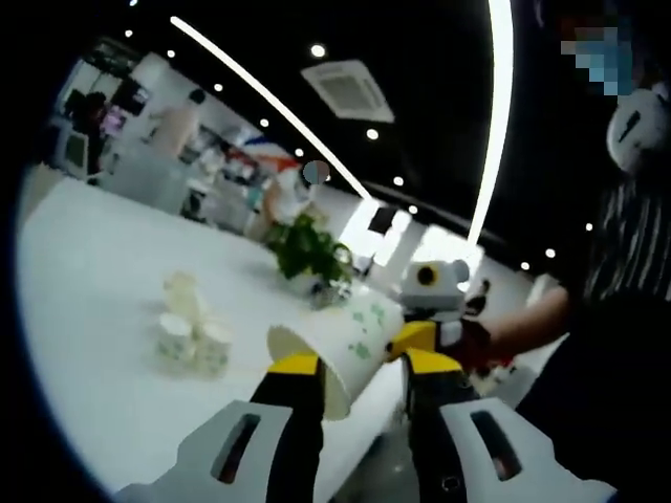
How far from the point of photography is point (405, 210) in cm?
558.4

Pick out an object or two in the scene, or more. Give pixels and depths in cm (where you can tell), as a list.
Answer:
- green potted plant (309,249): 80.1 cm
- paper cup (338,353): 10.9 cm
- white table (94,305)

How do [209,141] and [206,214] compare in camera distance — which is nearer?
[206,214]

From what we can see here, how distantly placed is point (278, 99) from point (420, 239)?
4366mm

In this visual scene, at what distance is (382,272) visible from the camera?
17.444 ft

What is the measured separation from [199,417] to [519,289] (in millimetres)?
5537

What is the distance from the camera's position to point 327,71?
65.94 inches

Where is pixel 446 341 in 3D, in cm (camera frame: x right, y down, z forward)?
(7.8, 7.5, 18.1)

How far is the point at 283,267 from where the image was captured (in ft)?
2.744

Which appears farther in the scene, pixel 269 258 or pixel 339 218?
pixel 339 218

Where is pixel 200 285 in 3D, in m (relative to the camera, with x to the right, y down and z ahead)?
(-0.433, 0.076, 0.496)

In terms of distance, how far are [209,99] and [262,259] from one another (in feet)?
15.423

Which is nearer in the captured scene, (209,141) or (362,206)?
(209,141)

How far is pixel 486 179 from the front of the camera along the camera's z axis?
2.304 metres

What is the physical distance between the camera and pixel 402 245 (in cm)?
538.4

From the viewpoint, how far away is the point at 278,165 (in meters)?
5.024

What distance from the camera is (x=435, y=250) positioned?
5.121 m

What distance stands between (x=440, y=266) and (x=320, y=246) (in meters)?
0.622
